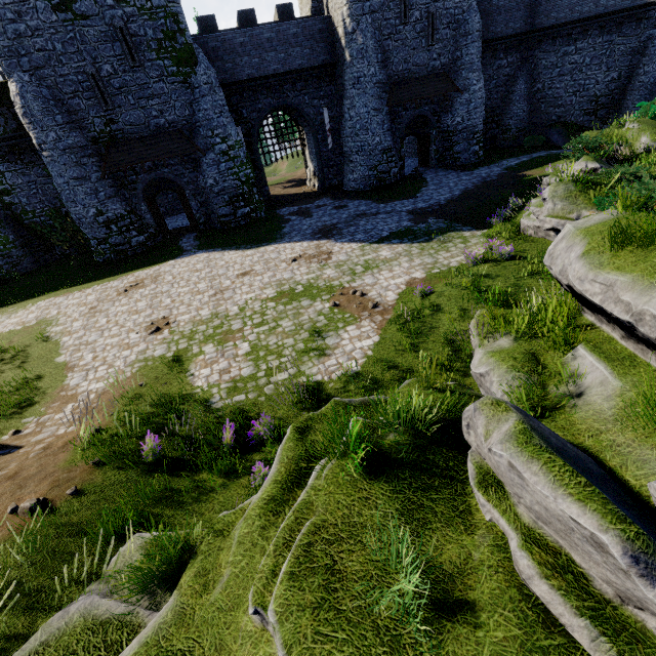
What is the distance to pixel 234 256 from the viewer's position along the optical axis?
18203mm

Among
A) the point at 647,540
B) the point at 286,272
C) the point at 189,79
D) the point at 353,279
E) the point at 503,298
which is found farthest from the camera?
the point at 189,79

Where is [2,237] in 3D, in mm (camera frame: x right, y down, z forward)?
(-21611, -6024, 21781)

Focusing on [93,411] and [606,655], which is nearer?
[606,655]

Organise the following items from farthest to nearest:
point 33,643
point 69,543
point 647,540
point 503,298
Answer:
point 503,298
point 69,543
point 33,643
point 647,540

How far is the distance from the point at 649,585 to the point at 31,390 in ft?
48.7

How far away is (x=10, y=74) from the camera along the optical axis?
17.2 metres

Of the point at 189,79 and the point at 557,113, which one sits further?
the point at 557,113

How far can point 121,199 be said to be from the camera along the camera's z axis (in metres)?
21.4

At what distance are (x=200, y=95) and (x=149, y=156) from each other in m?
4.91

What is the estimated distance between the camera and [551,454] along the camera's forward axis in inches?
120

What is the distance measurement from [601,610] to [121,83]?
1063 inches

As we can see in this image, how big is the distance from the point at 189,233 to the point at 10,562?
22.2 m

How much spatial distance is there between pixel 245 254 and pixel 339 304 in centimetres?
836

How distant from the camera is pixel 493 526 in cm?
359

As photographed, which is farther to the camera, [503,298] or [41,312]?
[41,312]

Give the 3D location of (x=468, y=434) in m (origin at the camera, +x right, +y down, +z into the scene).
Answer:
(1.88, 1.41, 4.37)

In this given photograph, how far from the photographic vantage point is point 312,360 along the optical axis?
9914mm

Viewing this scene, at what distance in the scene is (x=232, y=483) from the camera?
22.7 ft

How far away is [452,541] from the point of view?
11.5ft

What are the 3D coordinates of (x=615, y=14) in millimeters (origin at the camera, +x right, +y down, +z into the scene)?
(20161, -21958, 23000)

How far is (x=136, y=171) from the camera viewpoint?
21.2 meters

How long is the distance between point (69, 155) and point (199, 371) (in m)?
18.1
